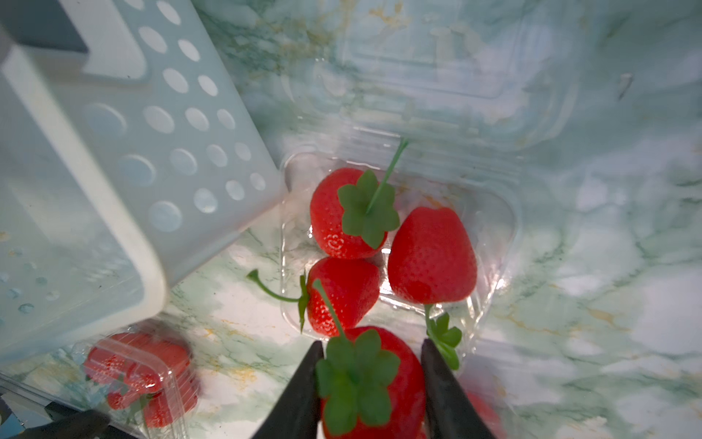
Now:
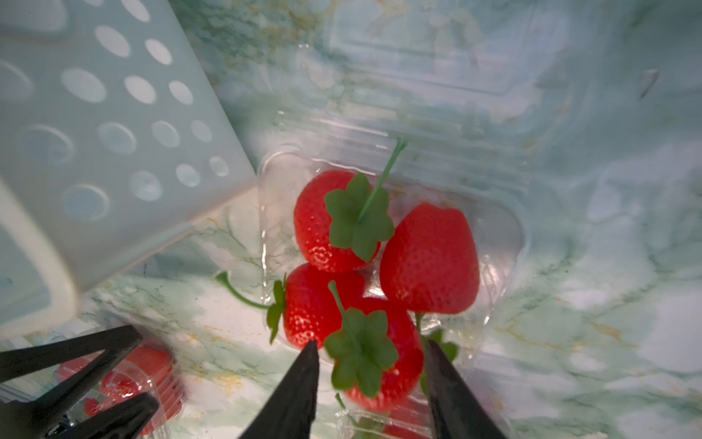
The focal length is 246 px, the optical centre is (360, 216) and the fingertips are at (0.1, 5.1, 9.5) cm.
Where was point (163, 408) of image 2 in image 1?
[181, 401]
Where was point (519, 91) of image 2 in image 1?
[510, 95]
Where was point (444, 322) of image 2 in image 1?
[448, 310]
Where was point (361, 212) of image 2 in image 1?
[369, 204]
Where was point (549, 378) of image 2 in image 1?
[549, 363]
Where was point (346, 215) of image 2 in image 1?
[356, 207]
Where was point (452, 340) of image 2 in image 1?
[456, 325]
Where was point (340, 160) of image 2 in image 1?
[352, 157]
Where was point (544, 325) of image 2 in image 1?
[541, 311]
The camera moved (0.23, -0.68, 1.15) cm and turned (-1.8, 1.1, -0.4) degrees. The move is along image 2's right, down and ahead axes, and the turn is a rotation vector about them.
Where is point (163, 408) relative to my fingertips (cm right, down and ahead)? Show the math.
Match in image 1: (181, 401)
Lens distortion: small
Corrected for the turn = (181, 401) rotated by (1.8, -1.1, 0.4) degrees = (177, 390)
Shift in y = 390 - 408 = -18 px
Pixels from centre = 390 - 216 = 174 px
Depth = (focal length * move down - pixels from centre * move ahead) / shift = (246 * (-0.68) - 174 * 1.15) / (-18) = (-167.28 - 200.1) / (-18) = -367.38 / (-18) = 20.4 cm
Right of the camera: about -16.4 cm
Down from the camera: about 14.9 cm
Offset = (right, down, depth) - fingertips = (-16.4, 14.9, 20.4) - (0.1, 5.1, 9.5) = (-16.5, 9.8, 10.9) cm
Between the fingers? no
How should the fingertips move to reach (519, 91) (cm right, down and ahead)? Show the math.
Match in image 1: (510, 95)
Lens distortion: small, but non-square pixels can throw off triangulation
Depth: about 9.2 cm
Right of the camera: about 5.9 cm
Down from the camera: about -4.3 cm
Offset = (right, down, depth) - fingertips = (5.9, -4.3, 9.2) - (0.1, 5.1, 9.5) = (5.8, -9.4, -0.3) cm
Between the fingers? no
